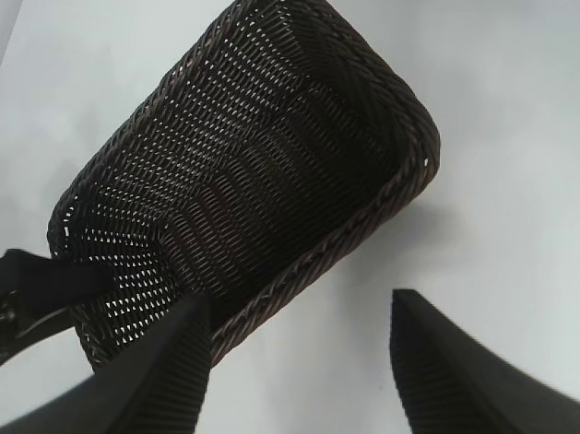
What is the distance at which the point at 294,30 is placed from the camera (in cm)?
32.0

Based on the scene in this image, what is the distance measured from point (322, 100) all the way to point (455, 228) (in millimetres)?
142

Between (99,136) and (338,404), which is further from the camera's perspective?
(99,136)

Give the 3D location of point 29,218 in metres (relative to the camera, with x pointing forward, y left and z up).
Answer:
(0.525, 0.286, -0.002)

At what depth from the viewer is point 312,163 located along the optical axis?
366mm

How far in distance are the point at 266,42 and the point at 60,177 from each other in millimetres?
303

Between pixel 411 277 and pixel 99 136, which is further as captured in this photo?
pixel 99 136

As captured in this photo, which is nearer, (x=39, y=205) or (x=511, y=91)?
(x=511, y=91)

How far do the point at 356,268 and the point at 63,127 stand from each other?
380 mm

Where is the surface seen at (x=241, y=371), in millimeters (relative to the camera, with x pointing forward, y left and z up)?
(367, 37, -119)

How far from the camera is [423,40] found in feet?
1.159

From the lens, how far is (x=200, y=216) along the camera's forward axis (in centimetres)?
40.5

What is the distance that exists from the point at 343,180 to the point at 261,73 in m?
0.101

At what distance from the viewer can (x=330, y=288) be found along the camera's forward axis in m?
0.347

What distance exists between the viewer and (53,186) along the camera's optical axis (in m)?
0.518

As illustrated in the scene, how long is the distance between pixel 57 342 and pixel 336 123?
0.349 m

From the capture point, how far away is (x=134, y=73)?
1.618 ft

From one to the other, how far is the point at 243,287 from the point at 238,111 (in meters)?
0.139

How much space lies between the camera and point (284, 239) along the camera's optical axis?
372 mm

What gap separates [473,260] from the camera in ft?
1.007

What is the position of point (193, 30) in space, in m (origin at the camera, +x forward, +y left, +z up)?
(0.467, 0.096, 0.185)
